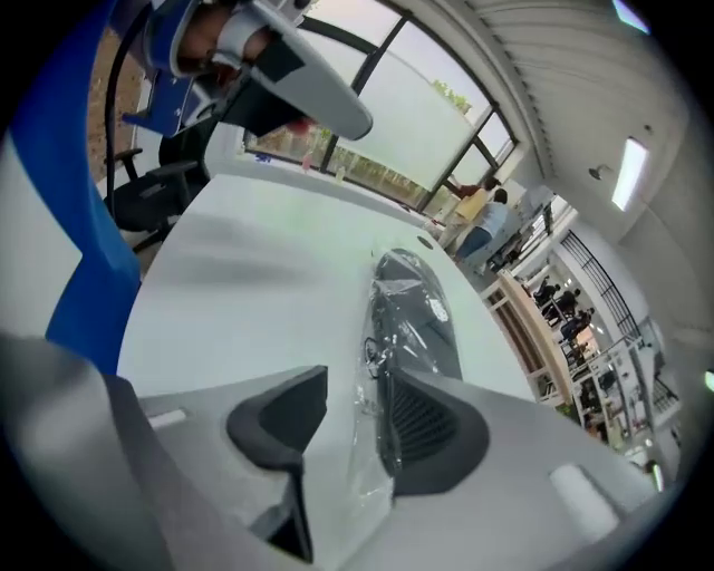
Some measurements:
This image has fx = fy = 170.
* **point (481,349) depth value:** 0.24m
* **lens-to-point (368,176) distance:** 2.02m
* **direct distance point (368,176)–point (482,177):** 2.11m
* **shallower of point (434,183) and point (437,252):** Point (437,252)
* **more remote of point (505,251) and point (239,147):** Point (505,251)
